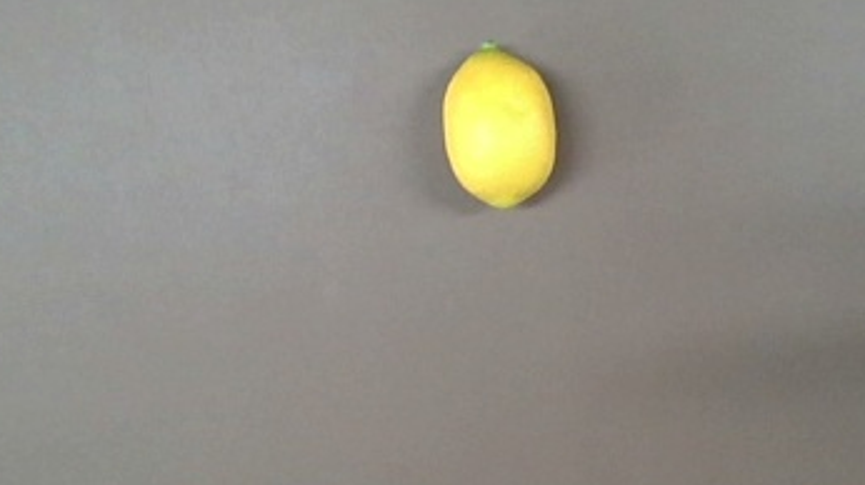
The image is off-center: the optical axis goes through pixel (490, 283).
Question: camera frame is x right, y down, z forward. where is the lemon, in mm?
Answer: 3, -100, 524

